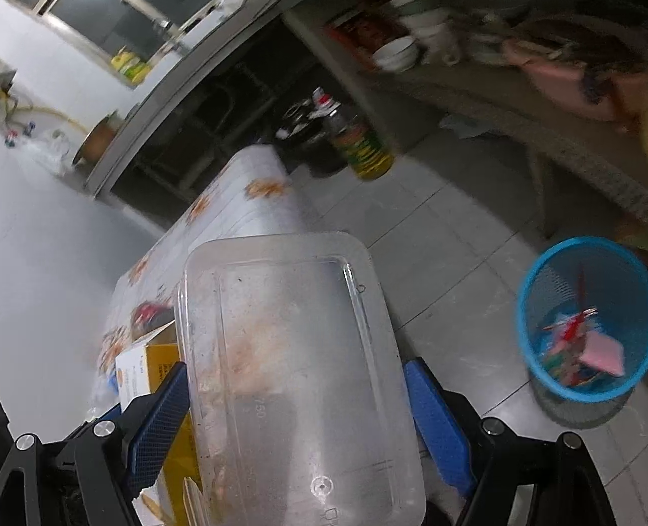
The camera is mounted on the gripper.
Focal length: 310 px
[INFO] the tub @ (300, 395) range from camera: 4.2 inches
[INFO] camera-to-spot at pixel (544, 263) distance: 15.8 inches
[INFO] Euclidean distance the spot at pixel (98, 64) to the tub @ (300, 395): 74.6 inches
